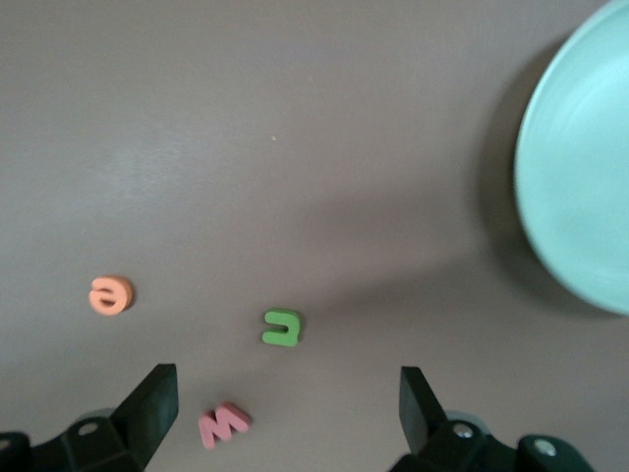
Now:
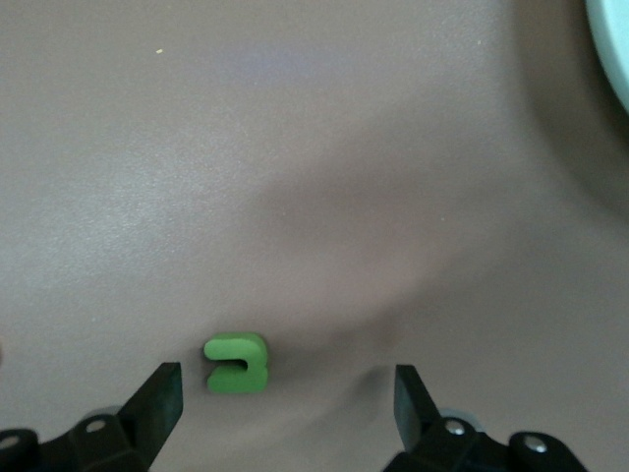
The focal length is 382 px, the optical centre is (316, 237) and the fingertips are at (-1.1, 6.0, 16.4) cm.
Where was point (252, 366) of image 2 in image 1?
[291, 331]
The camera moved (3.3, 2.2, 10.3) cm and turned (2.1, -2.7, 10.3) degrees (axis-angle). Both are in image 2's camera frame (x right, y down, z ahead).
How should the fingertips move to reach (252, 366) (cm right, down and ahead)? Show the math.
Match in image 1: (291, 331)
Lens distortion: small
Corrected for the turn = (291, 331) rotated by (-2.1, 2.7, -10.3) degrees = (327, 347)
Shift in x = 327 - 252 = 75 px
Pixels from centre = 327 - 316 = 11 px
Depth = (focal length · move right - pixels from centre · move ahead) / shift = (382 · 3.3 - 11 · 10.3) / 75 = (1260.6 - 113.3) / 75 = 1147.3 / 75 = 15.3 cm
Right of the camera = (x - centre x) · depth / focal length = (252 - 316) · 15.3 / 382 = -2.6 cm
Down from the camera = (y - centre y) · depth / focal length = (366 - 237) · 15.3 / 382 = 5.2 cm
From the fingertips = (right, down, depth) - fingertips = (-2.6, 5.2, 15.3) - (-1.1, 6.0, 16.4) = (-1.5, -0.8, -1.1) cm
Between the fingers? yes
